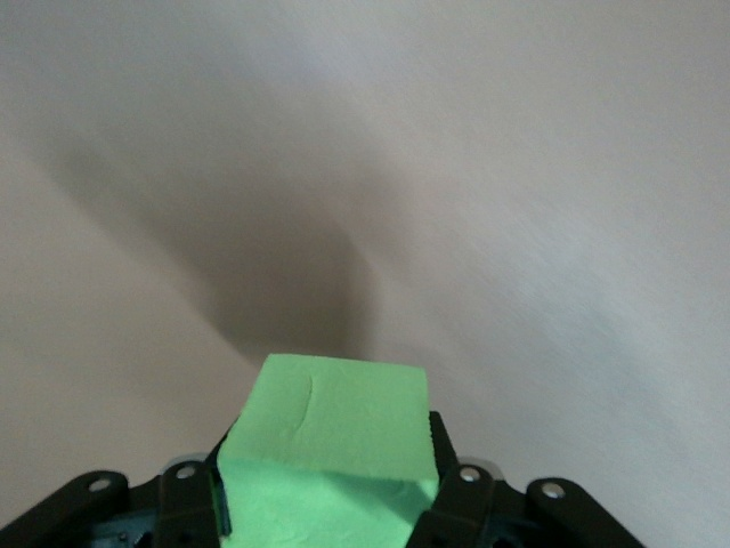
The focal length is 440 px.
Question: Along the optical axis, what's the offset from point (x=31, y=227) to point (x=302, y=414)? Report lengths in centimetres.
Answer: -8.2

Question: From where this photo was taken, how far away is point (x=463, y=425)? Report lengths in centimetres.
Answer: 24.0

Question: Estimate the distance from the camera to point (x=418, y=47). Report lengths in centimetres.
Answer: 17.5

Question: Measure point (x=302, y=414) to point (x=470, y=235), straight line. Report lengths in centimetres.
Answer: 11.4

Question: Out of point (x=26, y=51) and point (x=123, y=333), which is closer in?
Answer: point (x=26, y=51)

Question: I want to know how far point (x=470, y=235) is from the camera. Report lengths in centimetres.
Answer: 20.2

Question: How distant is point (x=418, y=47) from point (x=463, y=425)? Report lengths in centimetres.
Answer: 18.7

